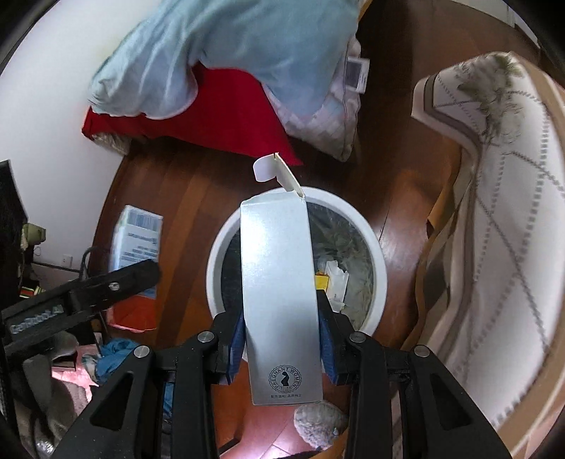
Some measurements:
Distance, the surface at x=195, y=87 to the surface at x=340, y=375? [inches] approx 15.9in
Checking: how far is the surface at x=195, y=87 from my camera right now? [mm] Depth: 278mm.
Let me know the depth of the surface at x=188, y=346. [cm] Roughly 6.7cm.
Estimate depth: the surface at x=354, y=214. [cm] About 24.3cm from the camera.
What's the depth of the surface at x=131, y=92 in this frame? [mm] The camera is 314mm from the surface at x=131, y=92.
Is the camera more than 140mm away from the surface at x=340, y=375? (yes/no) no
